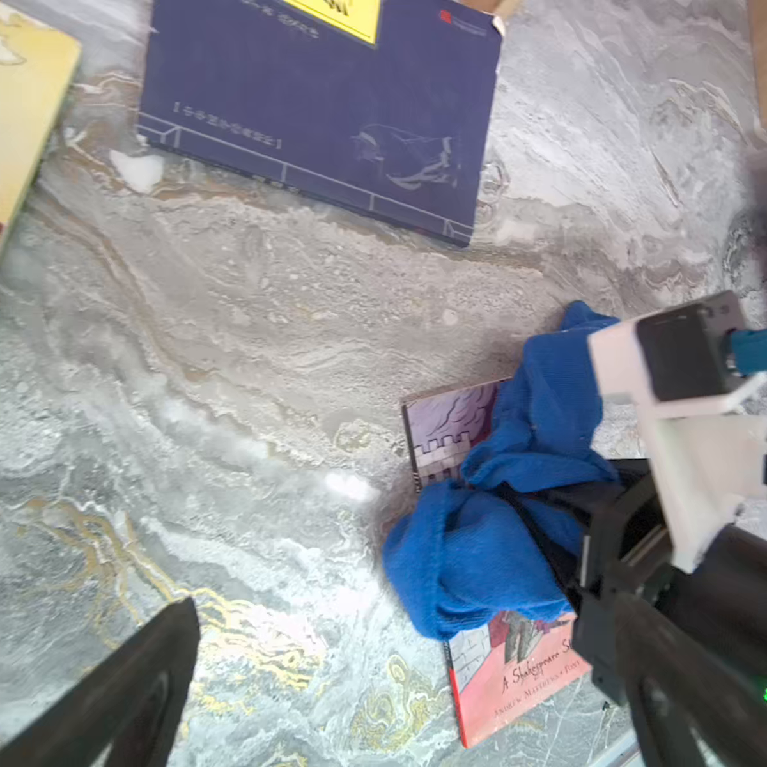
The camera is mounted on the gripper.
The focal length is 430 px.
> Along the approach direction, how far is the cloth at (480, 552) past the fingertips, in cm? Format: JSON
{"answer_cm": 10.0}
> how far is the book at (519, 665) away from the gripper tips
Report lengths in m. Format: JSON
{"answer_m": 0.237}
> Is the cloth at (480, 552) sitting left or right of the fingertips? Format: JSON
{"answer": "right"}
